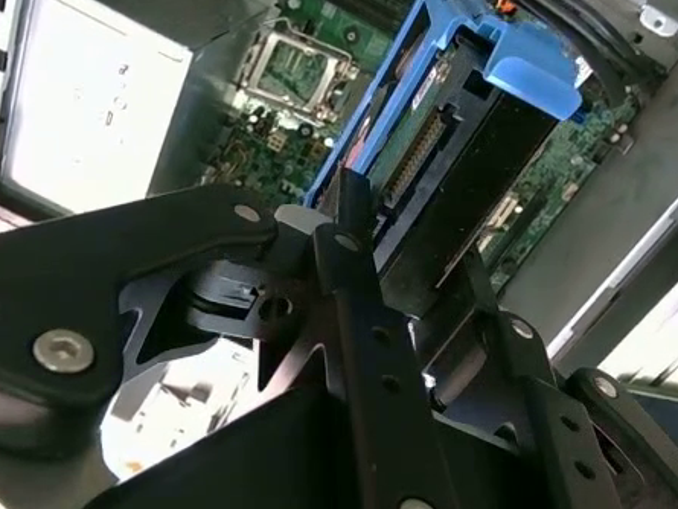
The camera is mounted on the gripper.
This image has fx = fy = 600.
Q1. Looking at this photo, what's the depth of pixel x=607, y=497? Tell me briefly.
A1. It's 3.1 inches away.

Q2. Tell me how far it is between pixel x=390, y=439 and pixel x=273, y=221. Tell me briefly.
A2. Straight line: 2.2 inches.

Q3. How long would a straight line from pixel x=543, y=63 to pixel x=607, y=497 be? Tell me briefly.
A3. 3.0 inches

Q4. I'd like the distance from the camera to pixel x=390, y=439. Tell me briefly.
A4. 2.8 inches from the camera.

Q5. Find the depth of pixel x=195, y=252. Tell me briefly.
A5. Roughly 3.8 inches.

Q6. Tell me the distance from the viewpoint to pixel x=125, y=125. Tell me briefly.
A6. Estimated at 12.1 inches.

